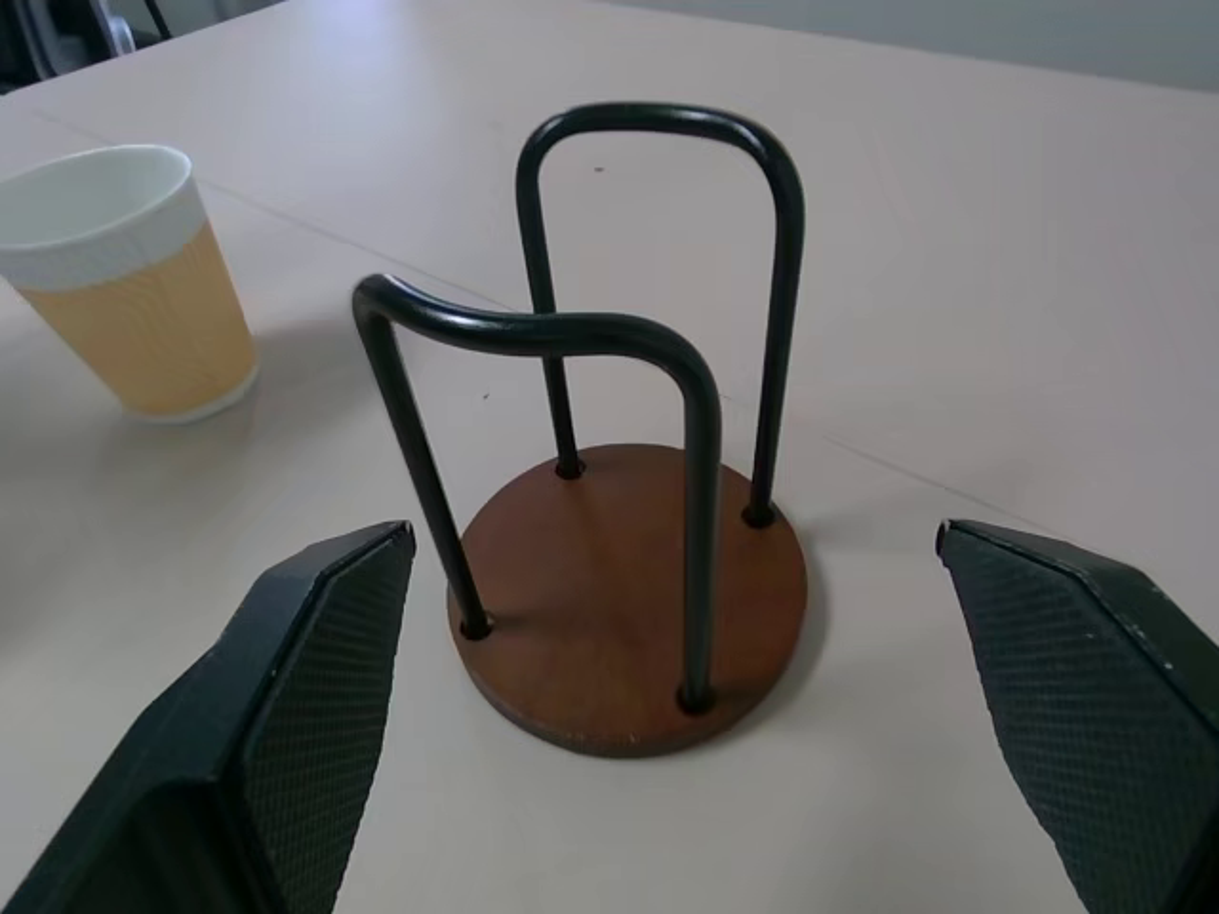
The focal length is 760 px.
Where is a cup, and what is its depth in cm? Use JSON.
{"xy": [107, 242], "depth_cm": 24.1}
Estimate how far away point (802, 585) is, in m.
0.209
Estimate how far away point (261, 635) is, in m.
0.068
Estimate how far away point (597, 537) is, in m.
0.228
